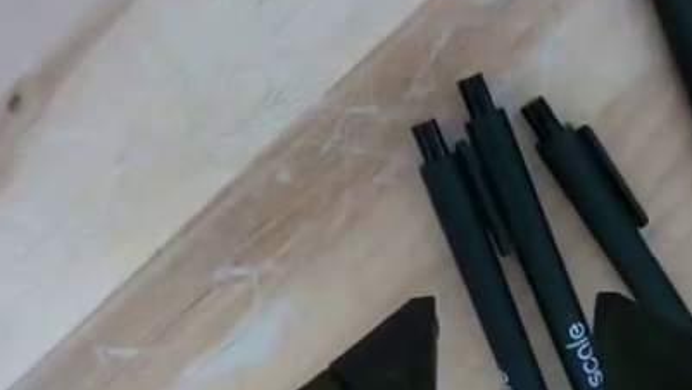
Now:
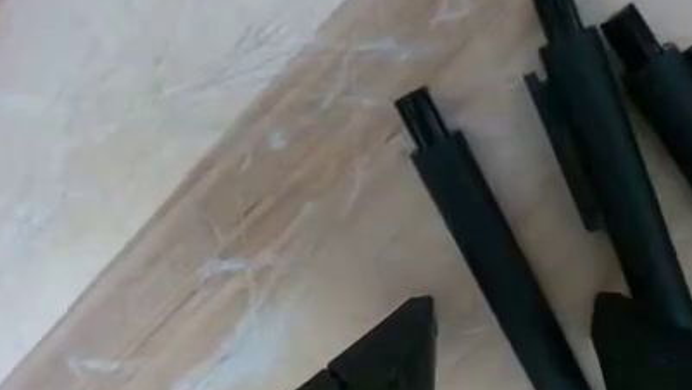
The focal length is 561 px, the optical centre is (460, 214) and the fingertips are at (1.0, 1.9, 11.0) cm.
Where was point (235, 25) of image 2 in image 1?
[259, 90]
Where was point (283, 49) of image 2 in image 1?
[295, 108]
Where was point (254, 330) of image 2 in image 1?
[256, 322]
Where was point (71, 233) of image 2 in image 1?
[110, 241]
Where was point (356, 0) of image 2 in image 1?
[352, 76]
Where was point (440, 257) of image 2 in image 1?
[407, 263]
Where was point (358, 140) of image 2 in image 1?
[347, 178]
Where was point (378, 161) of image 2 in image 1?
[362, 193]
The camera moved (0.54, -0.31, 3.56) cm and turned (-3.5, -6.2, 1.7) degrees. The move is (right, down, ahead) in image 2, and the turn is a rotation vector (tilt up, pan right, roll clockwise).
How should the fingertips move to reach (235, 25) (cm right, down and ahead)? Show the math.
Match in image 1: (259, 90)
Lens distortion: small
With the camera's turn undone = (259, 90) rotated by (3.5, 6.2, -1.7) degrees = (319, 63)
Shift in x = 319 - 235 = 84 px
Pixels from centre = 319 - 460 = -141 px
Depth = (focal length · move right - pixels from centre · move ahead) / shift = (561 · 0.54 - (-141) · 3.56) / 84 = (302.94 - (-501.96)) / 84 = 804.9 / 84 = 9.6 cm
Right of the camera = (x - centre x) · depth / focal length = (235 - 460) · 9.6 / 561 = -3.9 cm
Down from the camera = (y - centre y) · depth / focal length = (25 - 214) · 9.6 / 561 = -3.2 cm
From the fingertips = (right, down, depth) - fingertips = (-3.9, -3.2, 9.6) - (1.0, 1.9, 11.0) = (-4.9, -5.1, -1.4) cm
Is that point where the fingertips would close? no
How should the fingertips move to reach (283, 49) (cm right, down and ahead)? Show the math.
Match in image 1: (295, 108)
Lens distortion: small
With the camera's turn undone = (295, 108) rotated by (3.5, 6.2, -1.7) degrees = (354, 79)
Shift in x = 354 - 283 = 71 px
Pixels from centre = 354 - 460 = -106 px
Depth = (focal length · move right - pixels from centre · move ahead) / shift = (561 · 0.54 - (-106) · 3.56) / 71 = (302.94 - (-377.36)) / 71 = 680.3 / 71 = 9.6 cm
Right of the camera = (x - centre x) · depth / focal length = (283 - 460) · 9.6 / 561 = -3.0 cm
Down from the camera = (y - centre y) · depth / focal length = (49 - 214) · 9.6 / 561 = -2.8 cm
From the fingertips = (right, down, depth) - fingertips = (-3.0, -2.8, 9.6) - (1.0, 1.9, 11.0) = (-4.0, -4.7, -1.4) cm
Is that point where the fingertips would close? no
